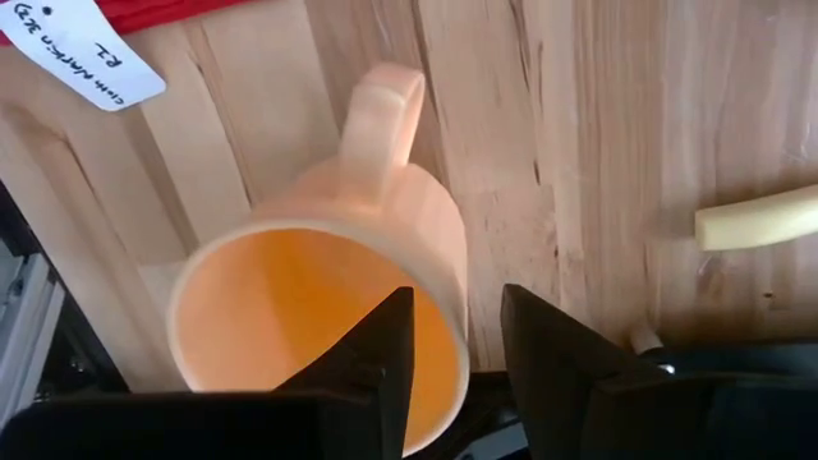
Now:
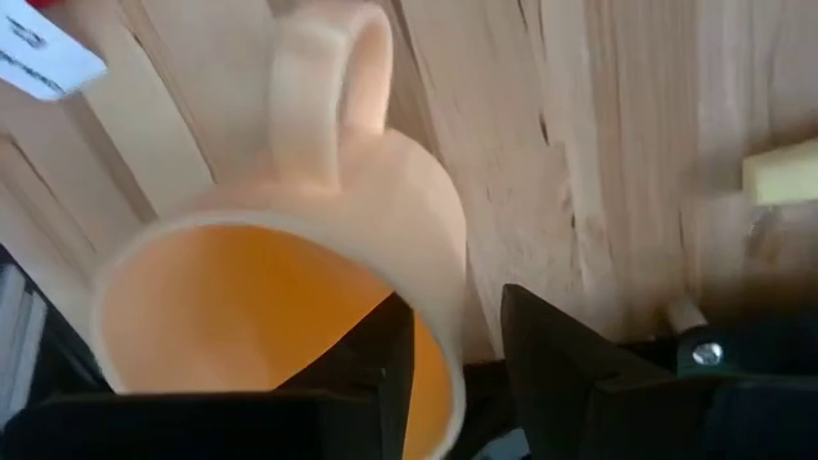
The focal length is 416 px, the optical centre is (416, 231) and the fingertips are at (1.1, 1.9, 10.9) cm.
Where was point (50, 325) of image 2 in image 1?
[66, 314]
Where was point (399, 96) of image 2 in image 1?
[419, 138]
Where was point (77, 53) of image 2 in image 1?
[145, 74]
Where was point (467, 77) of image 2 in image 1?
[477, 127]
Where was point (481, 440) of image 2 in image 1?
[461, 441]
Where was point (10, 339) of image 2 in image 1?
[29, 325]
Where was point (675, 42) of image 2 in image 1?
[645, 115]
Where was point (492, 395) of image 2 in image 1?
[471, 403]
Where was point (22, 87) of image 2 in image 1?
[89, 98]
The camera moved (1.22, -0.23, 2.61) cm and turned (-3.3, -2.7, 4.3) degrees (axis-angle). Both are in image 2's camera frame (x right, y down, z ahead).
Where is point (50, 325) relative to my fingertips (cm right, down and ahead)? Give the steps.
Same point in image 1: (66, 314)
Lens distortion: small
Corrected for the turn = (66, 314) rotated by (3.3, 2.7, -4.3) degrees = (108, 311)
Shift in x = 108 − 50 = 58 px
Pixels from centre = 108 − 416 = -308 px
Depth = (focal length × move right − pixels from centre × move ahead) / shift = (416 × 1.22 − (-308) × 2.61) / 58 = (507.52 − (-803.88)) / 58 = 1311.4 / 58 = 22.6 cm
Right of the camera ≈ -20.2 cm
Down from the camera ≈ 5.1 cm
Offset = (right, down, depth) − fingertips = (-20.2, 5.1, 22.6) − (1.1, 1.9, 10.9) = (-21.3, 3.2, 11.7) cm
Is that point where the fingertips would close? no
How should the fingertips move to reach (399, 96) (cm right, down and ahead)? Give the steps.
Same point in image 1: (419, 138)
Lens distortion: small
Corrected for the turn = (419, 138) rotated by (3.3, 2.7, -4.3) degrees = (431, 112)
Shift in x = 431 − 399 = 32 px
Pixels from centre = 431 − 416 = 15 px
Depth = (focal length × move right − pixels from centre × move ahead) / shift = (416 × 1.22 − 15 × 2.61) / 32 = (507.52 − 39.15) / 32 = 468.37 / 32 = 14.6 cm
Right of the camera = (x − centre x) × depth / focal length = (399 − 416) × 14.6 / 416 = -0.6 cm
Down from the camera = (y − centre y) × depth / focal length = (96 − 231) × 14.6 / 416 = -4.7 cm
Offset = (right, down, depth) − fingertips = (-0.6, -4.7, 14.6) − (1.1, 1.9, 10.9) = (-1.7, -6.6, 3.7) cm
Is that point where the fingertips would close? no
